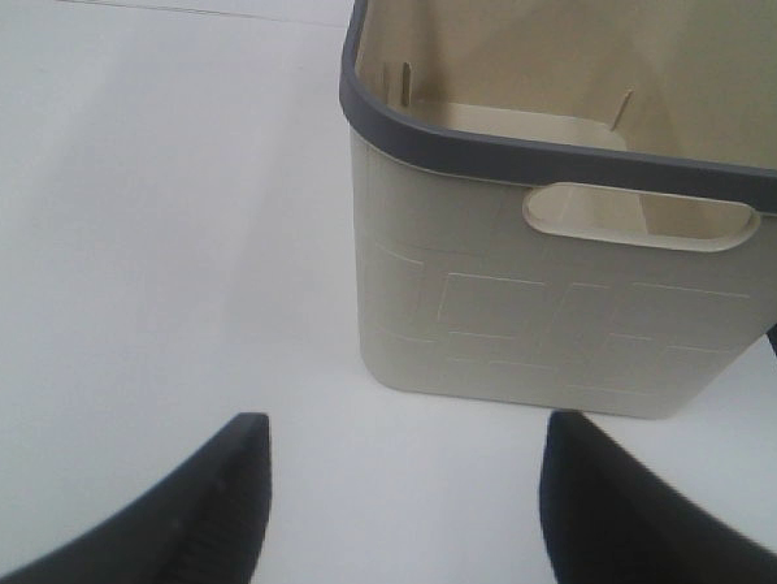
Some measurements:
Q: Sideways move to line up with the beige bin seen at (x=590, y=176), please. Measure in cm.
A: From here, 7.3 centimeters to the right.
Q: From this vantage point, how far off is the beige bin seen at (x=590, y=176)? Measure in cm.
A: 25.0 centimeters from the camera.
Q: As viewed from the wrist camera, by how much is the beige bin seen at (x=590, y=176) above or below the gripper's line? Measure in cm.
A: Estimate: 2.4 centimeters up.
